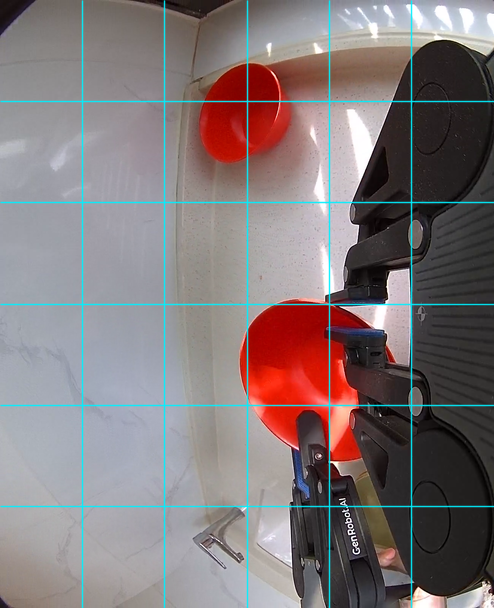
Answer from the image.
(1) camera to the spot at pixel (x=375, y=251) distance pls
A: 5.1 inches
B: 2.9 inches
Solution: B: 2.9 inches
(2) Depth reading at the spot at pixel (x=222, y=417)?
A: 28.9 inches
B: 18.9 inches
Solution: B: 18.9 inches
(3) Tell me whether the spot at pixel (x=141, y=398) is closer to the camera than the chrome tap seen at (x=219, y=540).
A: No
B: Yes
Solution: B: Yes
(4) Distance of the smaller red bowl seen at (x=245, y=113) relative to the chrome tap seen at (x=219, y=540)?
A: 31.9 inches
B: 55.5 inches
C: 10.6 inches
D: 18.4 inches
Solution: A: 31.9 inches
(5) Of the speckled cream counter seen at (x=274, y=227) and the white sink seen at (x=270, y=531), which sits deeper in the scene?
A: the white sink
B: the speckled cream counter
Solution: A: the white sink
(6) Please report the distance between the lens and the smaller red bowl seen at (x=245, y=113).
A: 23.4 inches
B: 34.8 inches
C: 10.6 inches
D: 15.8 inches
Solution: C: 10.6 inches
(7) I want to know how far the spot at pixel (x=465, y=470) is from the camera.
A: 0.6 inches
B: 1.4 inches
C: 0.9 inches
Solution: B: 1.4 inches
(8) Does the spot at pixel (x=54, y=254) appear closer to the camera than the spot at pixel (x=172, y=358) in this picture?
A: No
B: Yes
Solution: B: Yes
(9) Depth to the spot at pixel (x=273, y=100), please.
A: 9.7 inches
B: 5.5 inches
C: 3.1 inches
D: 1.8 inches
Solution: A: 9.7 inches
